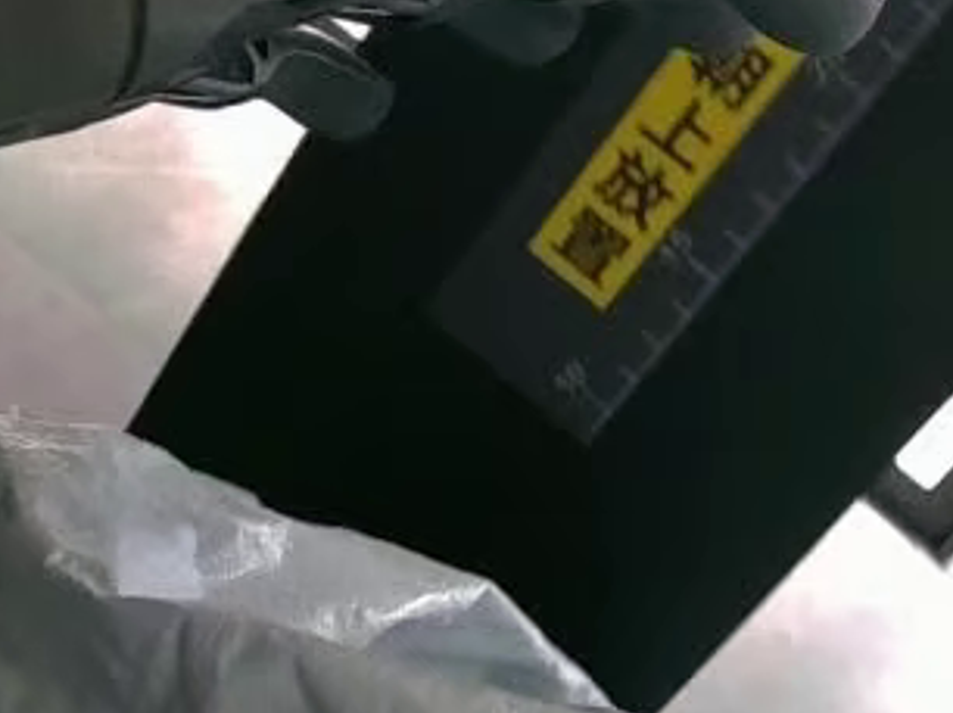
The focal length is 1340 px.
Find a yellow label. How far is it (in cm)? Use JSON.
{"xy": [705, 94], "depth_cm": 26.2}
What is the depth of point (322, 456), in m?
0.314
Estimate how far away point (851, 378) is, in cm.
26.5
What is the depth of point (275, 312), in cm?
30.9
